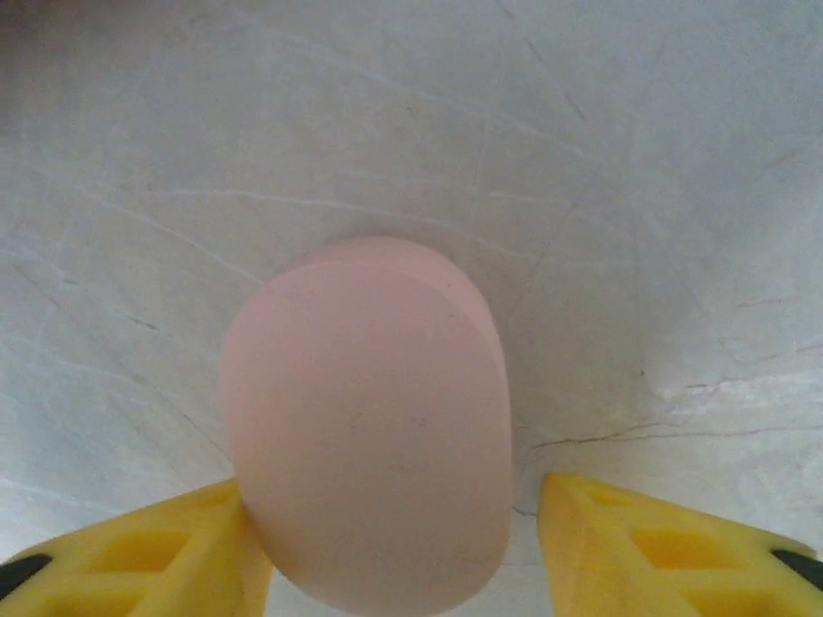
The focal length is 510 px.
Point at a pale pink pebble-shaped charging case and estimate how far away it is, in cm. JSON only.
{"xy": [364, 388], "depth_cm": 6.4}
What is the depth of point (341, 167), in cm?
8.2
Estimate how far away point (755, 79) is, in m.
0.071
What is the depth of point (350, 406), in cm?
6.5
